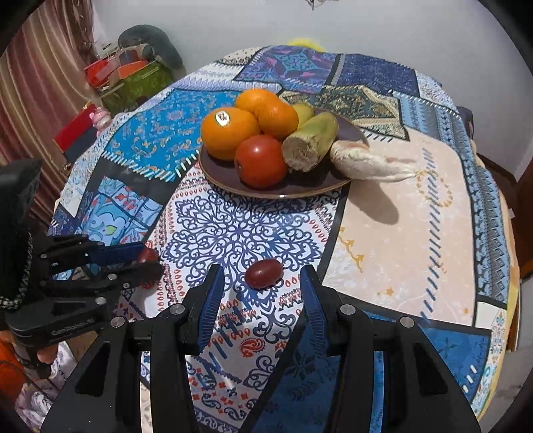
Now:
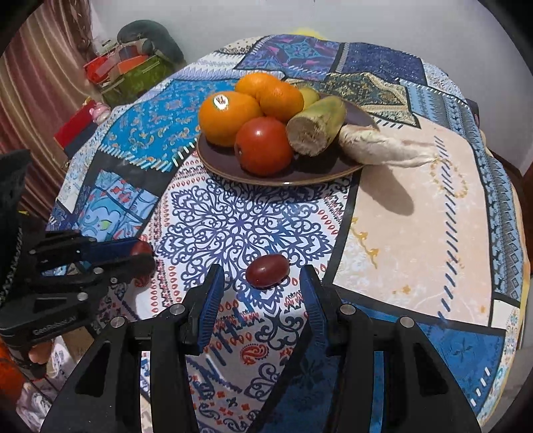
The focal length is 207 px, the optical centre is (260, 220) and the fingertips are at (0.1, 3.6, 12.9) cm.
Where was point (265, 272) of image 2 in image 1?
[262, 275]
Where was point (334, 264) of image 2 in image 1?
[323, 268]
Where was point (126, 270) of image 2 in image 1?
[136, 275]
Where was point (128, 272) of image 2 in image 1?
[138, 277]
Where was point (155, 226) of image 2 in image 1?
[160, 233]
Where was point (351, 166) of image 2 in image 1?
[340, 180]
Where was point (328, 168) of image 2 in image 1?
[320, 181]
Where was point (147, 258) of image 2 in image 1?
[156, 266]
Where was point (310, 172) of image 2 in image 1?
[303, 186]
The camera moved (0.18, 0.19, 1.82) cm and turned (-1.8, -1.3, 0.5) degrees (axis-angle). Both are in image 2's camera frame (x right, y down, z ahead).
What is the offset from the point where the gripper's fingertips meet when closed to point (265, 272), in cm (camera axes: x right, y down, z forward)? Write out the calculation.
In image 1: (262, 275)
Lens distortion: small
Corrected for the turn = (262, 275) rotated by (1.8, 1.3, -0.5) degrees = (267, 268)
Disparity in y = 268 - 272 = -4 px, too small to triangulate
Depth by eye ≈ 12.3 cm
Right of the camera = (x - centre x) * depth / focal length = (265 - 260) * 12.3 / 207 = 0.3 cm
Down from the camera = (y - centre y) * depth / focal length = (272 - 220) * 12.3 / 207 = 3.1 cm
Offset = (right, down, depth) - fingertips = (0.3, 3.1, 12.3) - (0.1, 3.6, 12.9) = (0.2, -0.5, -0.6) cm
Between the fingers? yes
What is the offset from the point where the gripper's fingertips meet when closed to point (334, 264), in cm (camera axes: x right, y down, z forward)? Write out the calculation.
In image 1: (323, 268)
Lens distortion: small
Corrected for the turn = (323, 268) rotated by (1.8, 1.3, -0.5) degrees = (328, 261)
Disparity in x = 328 - 334 = -6 px, too small to triangulate
Depth by eye ≈ 13.0 cm
Right of the camera ≈ 5.0 cm
Down from the camera ≈ 2.9 cm
Offset = (right, down, depth) - fingertips = (5.0, 2.9, 13.0) - (0.1, 3.6, 12.9) = (4.9, -0.7, 0.1) cm
Between the fingers? maybe
